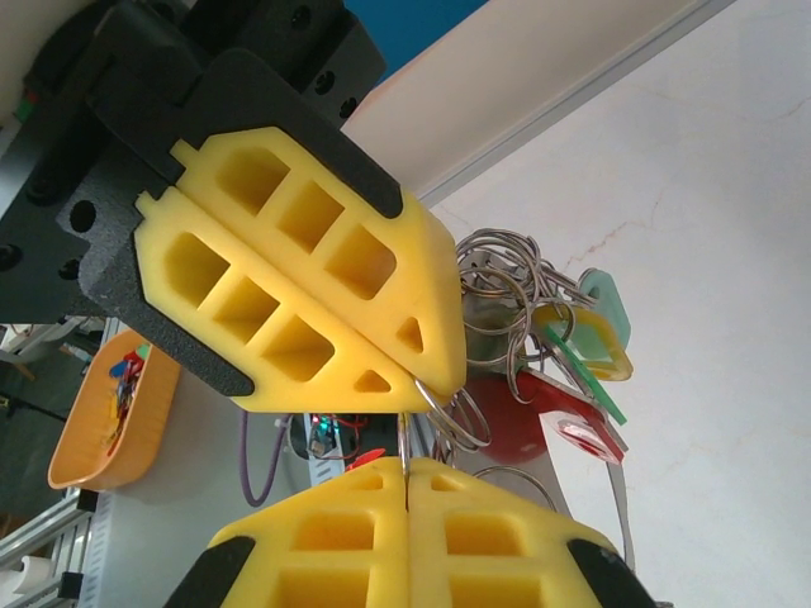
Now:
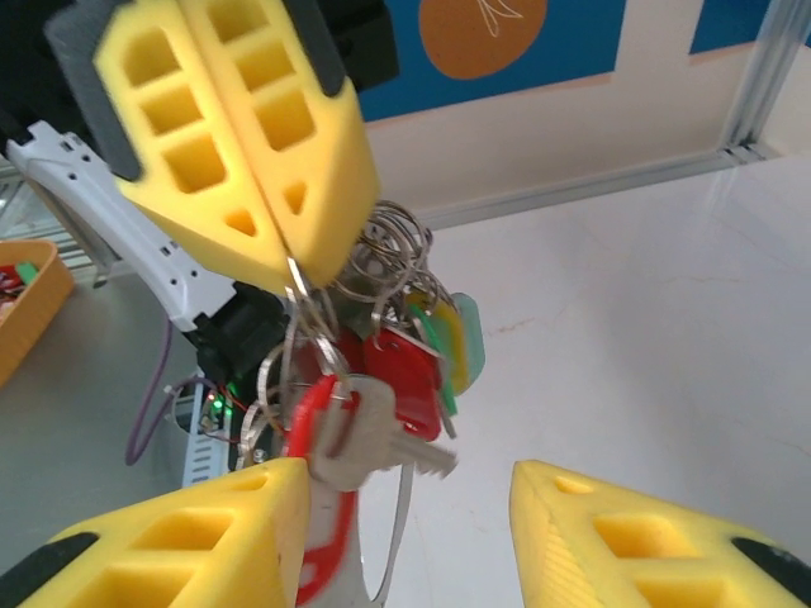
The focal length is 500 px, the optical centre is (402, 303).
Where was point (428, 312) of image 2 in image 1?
moved
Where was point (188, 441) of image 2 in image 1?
[309, 468]
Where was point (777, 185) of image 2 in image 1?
out of view
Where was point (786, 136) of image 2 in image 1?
out of view
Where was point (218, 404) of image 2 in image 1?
[324, 426]
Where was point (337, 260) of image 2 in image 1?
moved
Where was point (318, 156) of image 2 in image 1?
moved
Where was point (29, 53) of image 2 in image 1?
moved
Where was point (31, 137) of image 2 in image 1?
hidden
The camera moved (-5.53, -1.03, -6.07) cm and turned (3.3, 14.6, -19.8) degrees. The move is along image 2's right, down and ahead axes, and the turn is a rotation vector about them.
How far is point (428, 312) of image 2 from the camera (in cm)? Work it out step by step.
Same point in image 1: it moved, so can't triangulate
Estimated depth ≈ 13.8 cm
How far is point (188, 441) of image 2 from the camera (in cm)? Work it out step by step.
Same point in image 1: (309, 468)
Lens distortion: small
With the camera's turn undone = (309, 468) rotated by (-3.3, -14.6, 19.8) degrees = (102, 449)
Parallax in x = 102 - 188 = -86 px
Pixels from centre = 102 - 402 = -300 px
Depth = (focal length * move right - pixels from centre * move ahead) / parallax = (500 * (-5.53) - (-300) * (-6.07)) / (-86) = (-2765 - 1821) / (-86) = -4586 / (-86) = 53.3 cm
